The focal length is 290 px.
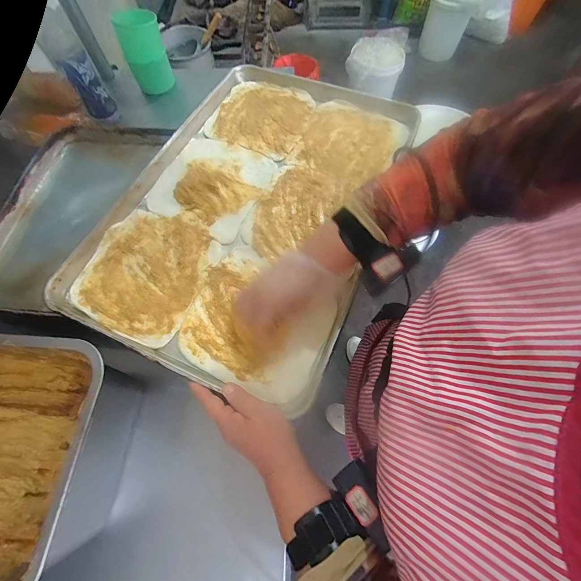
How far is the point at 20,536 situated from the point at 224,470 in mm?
246

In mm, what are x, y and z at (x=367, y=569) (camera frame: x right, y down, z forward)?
(65, 236, 245)

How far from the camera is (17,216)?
52.1 cm

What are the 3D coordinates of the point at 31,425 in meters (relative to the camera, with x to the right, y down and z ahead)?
(-0.371, 0.194, 0.416)

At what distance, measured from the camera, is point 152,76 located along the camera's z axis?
77.0 centimetres

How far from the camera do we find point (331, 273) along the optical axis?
0.326 m

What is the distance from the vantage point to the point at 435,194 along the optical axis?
11.43 inches

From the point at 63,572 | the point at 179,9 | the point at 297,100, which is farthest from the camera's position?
the point at 179,9

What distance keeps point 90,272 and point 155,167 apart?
0.212m

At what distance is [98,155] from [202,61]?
1.068 meters

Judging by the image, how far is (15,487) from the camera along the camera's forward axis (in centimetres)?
37.0

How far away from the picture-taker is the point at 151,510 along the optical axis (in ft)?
1.356

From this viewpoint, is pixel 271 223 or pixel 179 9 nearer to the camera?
pixel 271 223

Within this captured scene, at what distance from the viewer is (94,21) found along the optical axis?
1144mm

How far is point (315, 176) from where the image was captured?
0.510 m

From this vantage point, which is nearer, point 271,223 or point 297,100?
point 271,223

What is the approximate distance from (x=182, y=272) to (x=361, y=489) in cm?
35.4

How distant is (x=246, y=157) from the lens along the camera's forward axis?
0.534 metres

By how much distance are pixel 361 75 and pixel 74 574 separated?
2.095 meters

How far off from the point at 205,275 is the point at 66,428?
11.91 inches

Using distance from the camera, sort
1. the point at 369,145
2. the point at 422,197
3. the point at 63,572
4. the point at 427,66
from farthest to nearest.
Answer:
1. the point at 427,66
2. the point at 369,145
3. the point at 63,572
4. the point at 422,197

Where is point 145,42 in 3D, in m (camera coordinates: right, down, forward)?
(-0.355, -0.608, 0.711)

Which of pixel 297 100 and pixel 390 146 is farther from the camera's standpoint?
pixel 297 100
